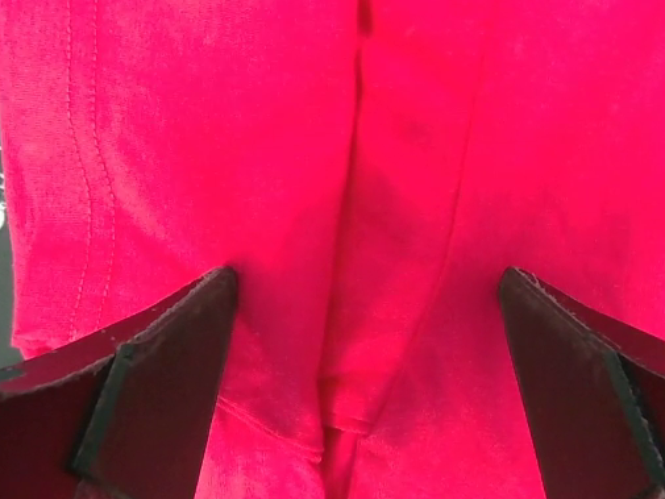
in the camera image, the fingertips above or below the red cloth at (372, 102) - below
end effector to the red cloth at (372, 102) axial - 3.3 cm
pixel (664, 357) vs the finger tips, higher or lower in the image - lower
